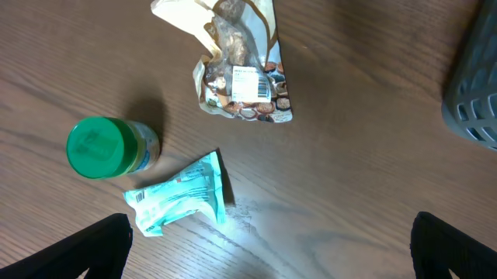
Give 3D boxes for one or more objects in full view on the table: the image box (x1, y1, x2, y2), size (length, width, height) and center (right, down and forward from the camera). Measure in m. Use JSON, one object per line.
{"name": "jar with green lid", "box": [66, 117, 160, 179], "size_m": [0.067, 0.061, 0.086], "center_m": [-0.149, 0.009, 0.298]}
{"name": "light blue plastic packet", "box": [123, 151, 226, 236], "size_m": [0.122, 0.078, 0.046], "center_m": [-0.082, 0.077, 0.309]}

